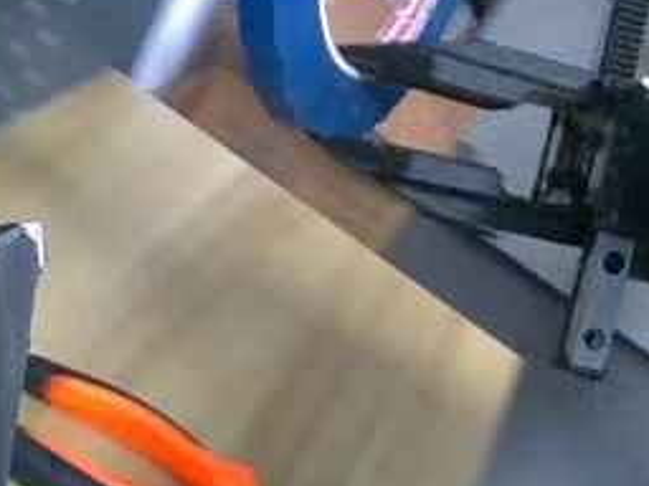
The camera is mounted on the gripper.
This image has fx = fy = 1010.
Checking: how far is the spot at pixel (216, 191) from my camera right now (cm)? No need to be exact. 53 cm
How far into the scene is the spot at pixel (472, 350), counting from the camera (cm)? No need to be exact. 54 cm
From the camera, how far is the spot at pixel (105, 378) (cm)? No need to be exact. 40 cm
